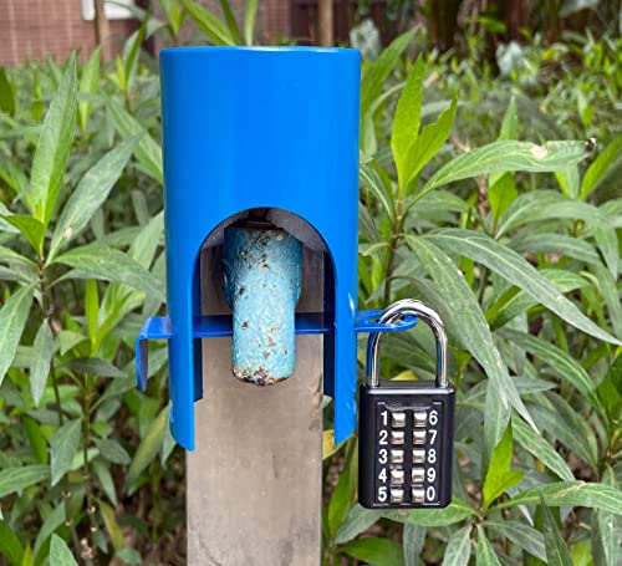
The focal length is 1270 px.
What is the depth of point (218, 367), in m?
0.562
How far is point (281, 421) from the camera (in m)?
0.575
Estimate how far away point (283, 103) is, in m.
0.496
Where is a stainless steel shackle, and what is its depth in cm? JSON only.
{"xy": [424, 317], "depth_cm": 55.5}
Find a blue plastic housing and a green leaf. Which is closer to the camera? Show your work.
Blue plastic housing: at (260, 167), depth: about 49.9 cm
Green leaf: at (473, 337), depth: about 57.4 cm
Comparison: 49.9 < 57.4
Answer: blue plastic housing
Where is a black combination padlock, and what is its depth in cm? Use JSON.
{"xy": [406, 428], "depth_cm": 55.7}
